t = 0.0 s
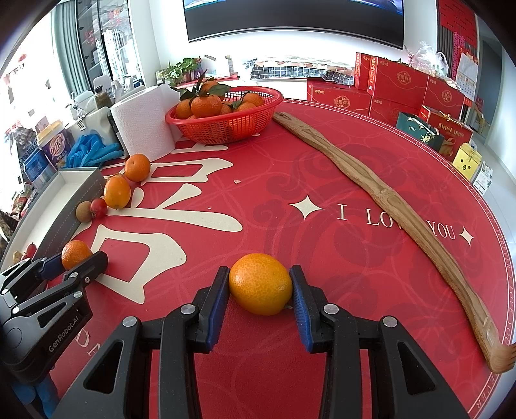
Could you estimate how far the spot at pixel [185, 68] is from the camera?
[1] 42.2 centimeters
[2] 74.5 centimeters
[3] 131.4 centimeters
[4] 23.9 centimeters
3

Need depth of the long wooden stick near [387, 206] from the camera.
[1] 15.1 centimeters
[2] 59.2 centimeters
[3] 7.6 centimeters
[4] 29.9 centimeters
1

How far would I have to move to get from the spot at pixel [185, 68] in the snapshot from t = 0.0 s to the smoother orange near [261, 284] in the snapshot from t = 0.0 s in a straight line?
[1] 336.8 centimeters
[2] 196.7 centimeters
2

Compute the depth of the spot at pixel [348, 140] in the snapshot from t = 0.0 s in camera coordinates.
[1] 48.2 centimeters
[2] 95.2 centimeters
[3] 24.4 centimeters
3

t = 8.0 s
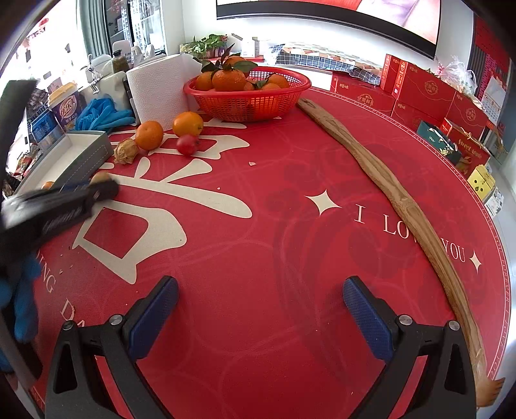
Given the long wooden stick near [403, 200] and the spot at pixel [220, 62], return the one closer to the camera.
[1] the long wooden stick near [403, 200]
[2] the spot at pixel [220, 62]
1

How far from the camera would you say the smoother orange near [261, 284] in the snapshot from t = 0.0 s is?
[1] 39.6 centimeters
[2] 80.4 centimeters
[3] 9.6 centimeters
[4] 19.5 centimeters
3

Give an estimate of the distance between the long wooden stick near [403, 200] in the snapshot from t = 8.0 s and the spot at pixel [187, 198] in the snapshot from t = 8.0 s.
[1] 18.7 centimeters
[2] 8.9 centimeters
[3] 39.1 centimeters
1

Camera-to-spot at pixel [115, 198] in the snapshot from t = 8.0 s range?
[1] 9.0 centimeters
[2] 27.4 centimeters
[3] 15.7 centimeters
3

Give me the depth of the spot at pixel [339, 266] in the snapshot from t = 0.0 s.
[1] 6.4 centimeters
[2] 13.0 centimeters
2

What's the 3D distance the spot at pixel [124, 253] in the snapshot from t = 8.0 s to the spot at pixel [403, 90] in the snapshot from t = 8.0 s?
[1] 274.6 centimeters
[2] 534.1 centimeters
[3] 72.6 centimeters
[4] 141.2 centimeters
4

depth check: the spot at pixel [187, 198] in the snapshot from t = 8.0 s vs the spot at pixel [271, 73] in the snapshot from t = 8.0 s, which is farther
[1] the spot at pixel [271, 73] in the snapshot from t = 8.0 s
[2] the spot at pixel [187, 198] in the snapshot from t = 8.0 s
1

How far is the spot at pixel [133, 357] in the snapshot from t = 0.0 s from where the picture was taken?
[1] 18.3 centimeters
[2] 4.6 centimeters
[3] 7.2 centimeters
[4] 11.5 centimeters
2

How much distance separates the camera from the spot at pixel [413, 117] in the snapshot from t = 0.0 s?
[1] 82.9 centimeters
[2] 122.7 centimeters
1

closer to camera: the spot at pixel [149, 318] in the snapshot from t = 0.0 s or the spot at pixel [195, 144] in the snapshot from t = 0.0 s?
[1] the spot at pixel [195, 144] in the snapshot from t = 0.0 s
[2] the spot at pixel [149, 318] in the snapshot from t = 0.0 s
2

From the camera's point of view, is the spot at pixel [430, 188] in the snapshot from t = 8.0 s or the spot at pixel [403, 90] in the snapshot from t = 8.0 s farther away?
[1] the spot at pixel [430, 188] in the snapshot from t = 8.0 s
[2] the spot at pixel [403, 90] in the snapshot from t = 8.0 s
2

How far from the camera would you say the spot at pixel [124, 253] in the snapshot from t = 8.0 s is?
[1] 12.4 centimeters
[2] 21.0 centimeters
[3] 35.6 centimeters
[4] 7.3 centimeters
1

